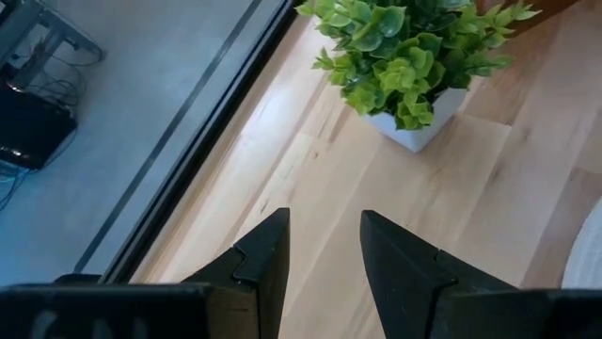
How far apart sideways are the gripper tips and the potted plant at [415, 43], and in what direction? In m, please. 0.049 m right
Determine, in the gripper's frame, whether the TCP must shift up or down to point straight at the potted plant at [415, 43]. up
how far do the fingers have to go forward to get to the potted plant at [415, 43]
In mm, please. 78 mm
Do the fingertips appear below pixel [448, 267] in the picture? no
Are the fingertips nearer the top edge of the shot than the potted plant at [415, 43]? no
